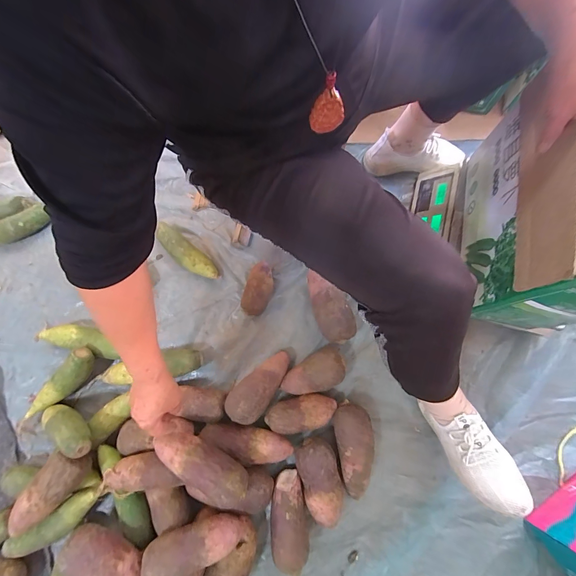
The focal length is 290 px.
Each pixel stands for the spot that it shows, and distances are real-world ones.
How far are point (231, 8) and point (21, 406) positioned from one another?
82.9 cm

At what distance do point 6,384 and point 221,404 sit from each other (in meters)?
0.495

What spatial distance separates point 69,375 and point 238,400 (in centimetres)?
35.1

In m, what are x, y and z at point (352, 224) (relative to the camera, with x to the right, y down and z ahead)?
(0.075, -0.074, 0.344)

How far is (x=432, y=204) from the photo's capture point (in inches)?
27.28

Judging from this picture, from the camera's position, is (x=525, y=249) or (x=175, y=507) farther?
(x=175, y=507)

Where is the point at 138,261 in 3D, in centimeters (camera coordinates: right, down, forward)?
(-16.4, -2.9, 32.5)

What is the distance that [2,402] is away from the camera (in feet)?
2.107

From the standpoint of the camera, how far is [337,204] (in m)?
0.353

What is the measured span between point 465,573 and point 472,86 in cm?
90.2

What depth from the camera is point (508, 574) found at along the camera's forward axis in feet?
1.764

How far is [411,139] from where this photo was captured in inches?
26.23

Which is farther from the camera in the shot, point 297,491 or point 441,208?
point 441,208

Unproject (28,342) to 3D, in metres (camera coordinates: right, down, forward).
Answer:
(-0.593, 0.126, 0.669)

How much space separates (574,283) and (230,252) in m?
0.608

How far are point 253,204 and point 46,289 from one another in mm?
642

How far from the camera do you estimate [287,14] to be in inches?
7.61

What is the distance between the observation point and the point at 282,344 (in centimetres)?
66.0

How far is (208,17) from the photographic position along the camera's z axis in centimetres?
17.3

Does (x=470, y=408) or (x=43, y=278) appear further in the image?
(x=43, y=278)

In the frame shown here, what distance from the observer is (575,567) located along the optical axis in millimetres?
493

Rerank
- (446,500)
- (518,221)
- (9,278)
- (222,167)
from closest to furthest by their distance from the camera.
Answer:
1. (222,167)
2. (518,221)
3. (446,500)
4. (9,278)

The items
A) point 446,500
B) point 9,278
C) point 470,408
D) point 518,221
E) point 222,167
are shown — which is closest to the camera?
point 222,167
